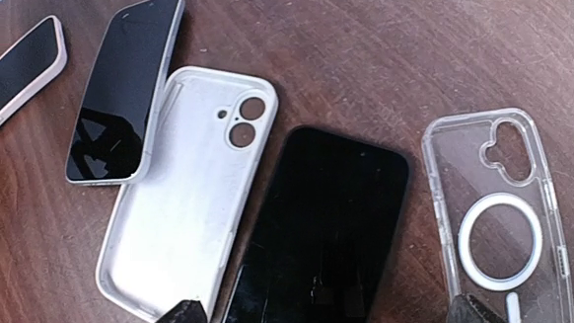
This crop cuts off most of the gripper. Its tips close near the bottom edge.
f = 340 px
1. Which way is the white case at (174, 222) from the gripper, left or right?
Left
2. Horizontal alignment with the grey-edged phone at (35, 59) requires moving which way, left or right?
Left
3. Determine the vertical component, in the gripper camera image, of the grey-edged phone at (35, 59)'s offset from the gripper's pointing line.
6.7 centimeters up
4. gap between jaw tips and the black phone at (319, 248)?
7.0 centimeters
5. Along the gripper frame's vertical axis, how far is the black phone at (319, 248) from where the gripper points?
2.7 centimeters down
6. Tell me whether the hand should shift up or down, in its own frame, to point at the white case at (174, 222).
Down
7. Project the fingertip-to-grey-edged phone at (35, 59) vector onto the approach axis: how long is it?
15.9 centimeters
